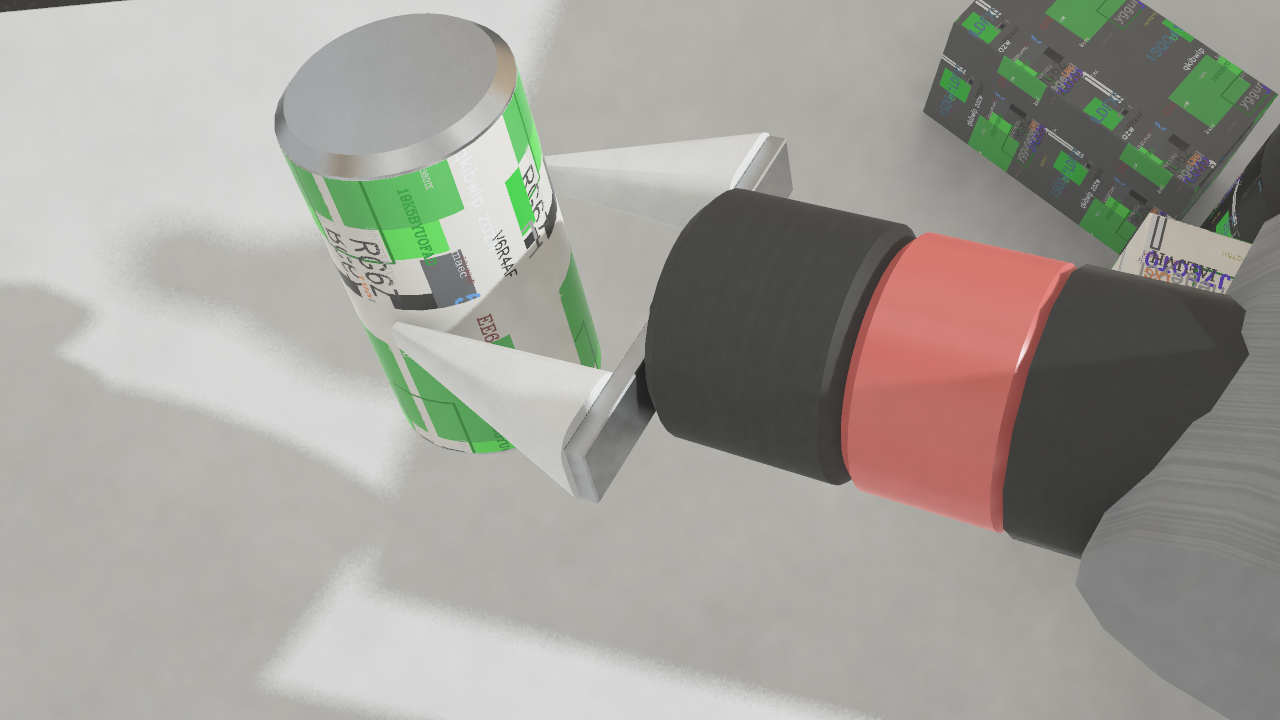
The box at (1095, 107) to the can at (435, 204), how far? 14.5 inches
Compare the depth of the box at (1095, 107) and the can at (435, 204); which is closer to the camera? the can
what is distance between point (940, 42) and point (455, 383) 17.1 inches
